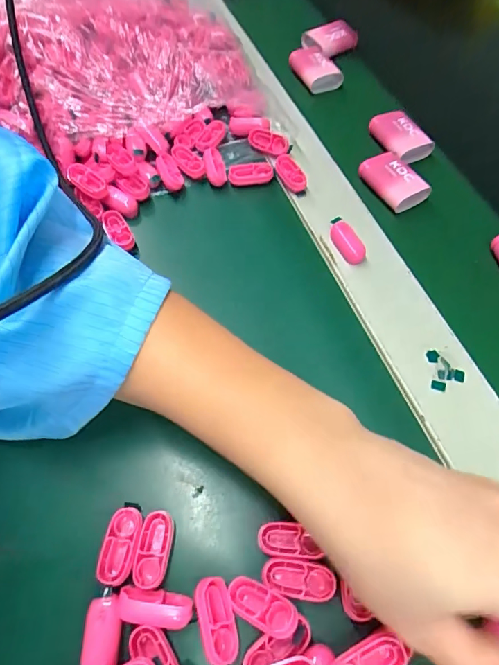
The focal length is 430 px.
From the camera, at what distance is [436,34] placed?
0.523 m

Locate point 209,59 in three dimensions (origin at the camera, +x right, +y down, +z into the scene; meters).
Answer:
(-0.032, -0.218, 0.345)

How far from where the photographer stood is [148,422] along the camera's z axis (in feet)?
0.914

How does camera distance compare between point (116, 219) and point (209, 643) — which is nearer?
point (209, 643)

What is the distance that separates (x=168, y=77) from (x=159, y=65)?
0.014 m

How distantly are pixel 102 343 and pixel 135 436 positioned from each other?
0.107m

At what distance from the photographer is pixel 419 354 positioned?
26.9 centimetres

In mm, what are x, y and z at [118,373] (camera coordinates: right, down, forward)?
(-59, 18, 193)

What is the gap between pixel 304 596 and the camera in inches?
7.91

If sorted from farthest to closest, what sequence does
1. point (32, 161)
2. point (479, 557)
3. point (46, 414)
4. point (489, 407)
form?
point (489, 407) > point (46, 414) > point (32, 161) > point (479, 557)

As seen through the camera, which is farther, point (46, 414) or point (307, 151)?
point (307, 151)

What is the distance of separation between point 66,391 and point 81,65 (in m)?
0.256

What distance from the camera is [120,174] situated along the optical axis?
1.058 ft

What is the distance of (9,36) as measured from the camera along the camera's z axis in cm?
31.3

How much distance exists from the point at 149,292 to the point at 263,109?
0.239 m

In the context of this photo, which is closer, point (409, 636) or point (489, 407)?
point (409, 636)

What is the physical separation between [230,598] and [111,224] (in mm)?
246

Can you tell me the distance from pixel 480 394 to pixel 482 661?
0.449 feet

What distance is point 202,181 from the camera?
338 mm

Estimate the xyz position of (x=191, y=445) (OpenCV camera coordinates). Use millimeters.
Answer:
(-38, 74, 284)

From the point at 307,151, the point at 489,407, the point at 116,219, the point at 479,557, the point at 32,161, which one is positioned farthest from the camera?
the point at 307,151

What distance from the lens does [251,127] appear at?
35.2 centimetres

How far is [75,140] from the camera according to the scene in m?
0.313
